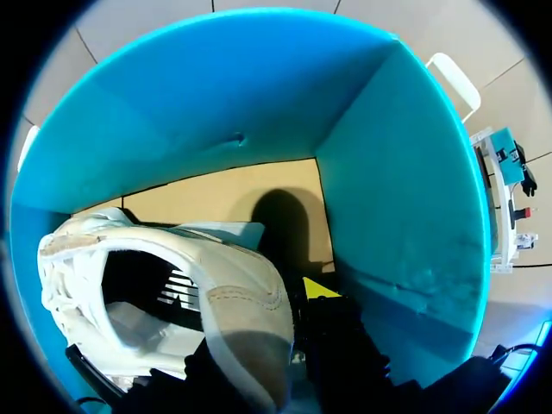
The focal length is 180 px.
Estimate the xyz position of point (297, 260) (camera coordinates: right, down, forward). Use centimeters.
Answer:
(0.8, 4.2, 15.5)

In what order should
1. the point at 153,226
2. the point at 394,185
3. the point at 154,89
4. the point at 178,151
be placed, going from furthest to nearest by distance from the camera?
the point at 153,226, the point at 178,151, the point at 394,185, the point at 154,89

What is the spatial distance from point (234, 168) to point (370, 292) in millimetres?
149

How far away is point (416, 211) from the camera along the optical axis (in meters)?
0.062

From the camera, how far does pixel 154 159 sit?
0.100 meters

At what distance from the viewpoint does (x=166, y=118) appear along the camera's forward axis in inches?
2.68

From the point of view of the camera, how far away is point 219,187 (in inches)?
6.02

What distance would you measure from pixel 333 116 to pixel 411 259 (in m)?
0.093

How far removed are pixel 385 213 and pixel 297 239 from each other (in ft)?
0.287

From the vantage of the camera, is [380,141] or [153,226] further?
[153,226]

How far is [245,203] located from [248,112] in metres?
0.085

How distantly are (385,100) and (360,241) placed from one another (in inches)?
3.40

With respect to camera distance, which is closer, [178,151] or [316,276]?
[178,151]

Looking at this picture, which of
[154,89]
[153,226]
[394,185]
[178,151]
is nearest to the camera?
[154,89]

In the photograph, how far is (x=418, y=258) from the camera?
62 millimetres

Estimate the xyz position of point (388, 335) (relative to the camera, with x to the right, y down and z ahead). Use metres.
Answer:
(0.063, 0.077, 0.081)

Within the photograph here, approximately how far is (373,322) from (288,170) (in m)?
0.144

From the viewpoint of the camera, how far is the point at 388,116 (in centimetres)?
6.4

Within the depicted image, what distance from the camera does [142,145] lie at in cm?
7.9

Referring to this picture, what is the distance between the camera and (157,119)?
2.59 inches

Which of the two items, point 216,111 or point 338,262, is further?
point 338,262

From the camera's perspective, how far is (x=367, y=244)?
10.4 cm

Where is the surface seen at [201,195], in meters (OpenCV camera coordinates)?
(-0.078, -0.015, 0.150)
